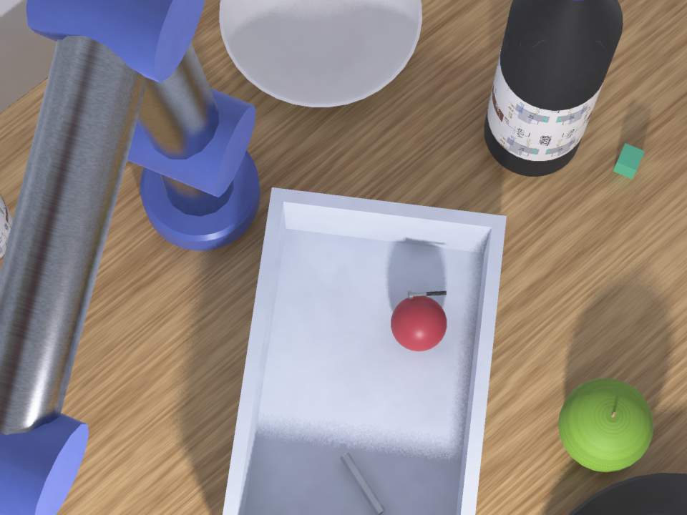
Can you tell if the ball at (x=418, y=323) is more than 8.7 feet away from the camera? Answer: No.
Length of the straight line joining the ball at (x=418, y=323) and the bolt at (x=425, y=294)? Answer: 0.1 feet.
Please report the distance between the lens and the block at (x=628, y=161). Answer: 4.8 feet.
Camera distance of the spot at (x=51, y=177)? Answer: 3.3 feet.
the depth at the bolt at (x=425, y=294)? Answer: 4.6 feet.
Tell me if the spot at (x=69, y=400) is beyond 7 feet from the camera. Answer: No.
